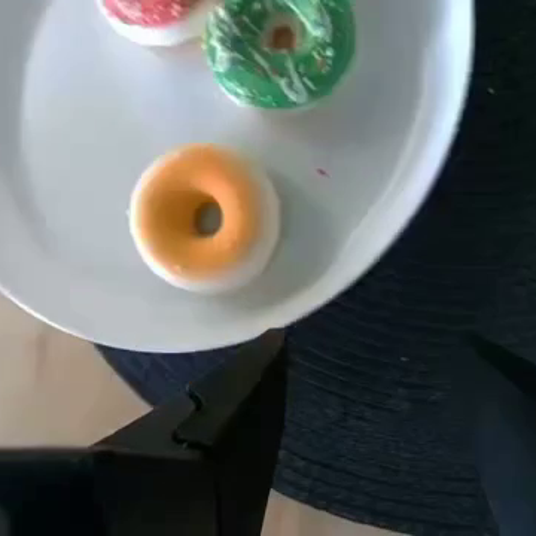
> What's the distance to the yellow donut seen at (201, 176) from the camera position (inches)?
about 6.1 inches
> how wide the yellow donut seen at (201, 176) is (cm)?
about 4.3 centimeters
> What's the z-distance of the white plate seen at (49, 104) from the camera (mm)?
about 181 millimeters
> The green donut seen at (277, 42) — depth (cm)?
about 15.0 centimeters
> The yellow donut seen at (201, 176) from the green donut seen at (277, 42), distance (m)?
about 0.048 meters
